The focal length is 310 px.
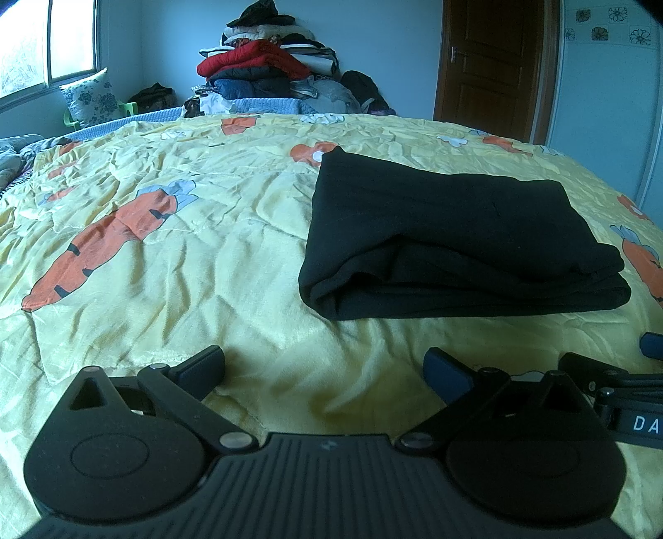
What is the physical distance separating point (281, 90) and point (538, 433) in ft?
6.495

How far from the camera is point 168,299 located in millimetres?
175

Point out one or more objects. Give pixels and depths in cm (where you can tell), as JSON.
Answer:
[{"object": "floral pillow", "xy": [89, 98]}, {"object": "window", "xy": [46, 42]}, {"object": "brown door", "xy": [493, 58], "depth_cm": 169.9}, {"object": "yellow carrot-print bedspread", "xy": [207, 232], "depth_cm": 23.7}]

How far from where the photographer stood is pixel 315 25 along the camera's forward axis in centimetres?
180.8

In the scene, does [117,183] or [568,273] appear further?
[117,183]

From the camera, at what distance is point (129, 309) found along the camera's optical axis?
6.49 inches

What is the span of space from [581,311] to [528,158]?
1.444ft

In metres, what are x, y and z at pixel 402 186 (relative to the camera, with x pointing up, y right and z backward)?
(0.073, 0.061, -0.238)

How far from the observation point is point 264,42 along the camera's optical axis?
142.4 centimetres

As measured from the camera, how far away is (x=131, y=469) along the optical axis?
4.3cm

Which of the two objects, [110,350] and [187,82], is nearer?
[110,350]

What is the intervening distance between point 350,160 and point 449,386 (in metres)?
0.240

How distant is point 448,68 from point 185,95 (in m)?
2.264

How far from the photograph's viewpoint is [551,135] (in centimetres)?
109.1

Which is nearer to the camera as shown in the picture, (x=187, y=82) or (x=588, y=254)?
(x=588, y=254)

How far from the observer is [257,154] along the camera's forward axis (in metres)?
0.404

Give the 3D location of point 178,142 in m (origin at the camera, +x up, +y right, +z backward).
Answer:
(0.253, -0.280, -0.489)

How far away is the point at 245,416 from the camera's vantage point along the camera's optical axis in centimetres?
11.8
